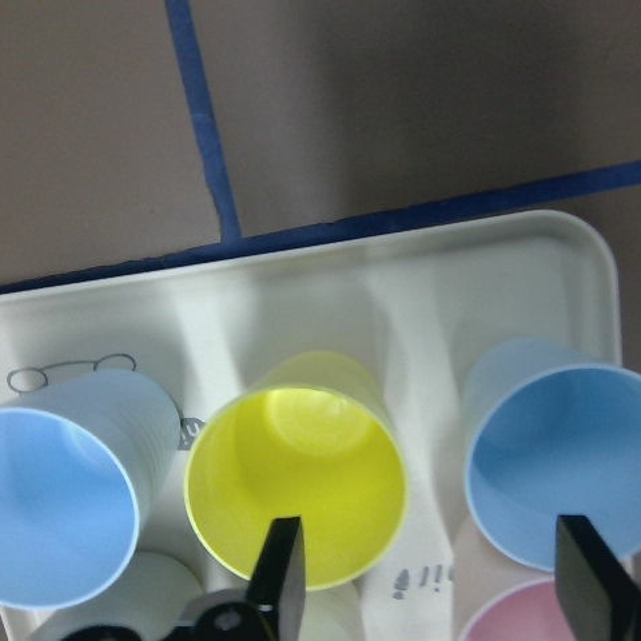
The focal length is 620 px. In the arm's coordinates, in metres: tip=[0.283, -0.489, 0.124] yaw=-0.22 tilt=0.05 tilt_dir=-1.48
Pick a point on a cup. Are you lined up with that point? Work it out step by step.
Cup: pixel (58, 470)
Where the gripper would land: (404, 403)
Error right in the image ~ -0.149 m
Error up in the image ~ -0.020 m
Image right, in the arm's axes = (cos(yaw), sin(yaw)) = (cos(-0.22), sin(-0.22)) = (0.976, -0.218)
Image up, in the arm's axes = (-sin(yaw), cos(yaw)) = (0.218, 0.976)
Move = error right * image right + error up * image up = -0.149 * (0.976, -0.218) + (-0.020) * (0.218, 0.976) = (-0.150, 0.013) m
Goal = tip + move = (0.283, -0.489) + (-0.150, 0.013) = (0.133, -0.476) m
Length of the move = sqrt((-0.150)**2 + 0.013**2) = 0.151 m
Lined up (within 0.02 m)? 0.151 >= 0.02, so no
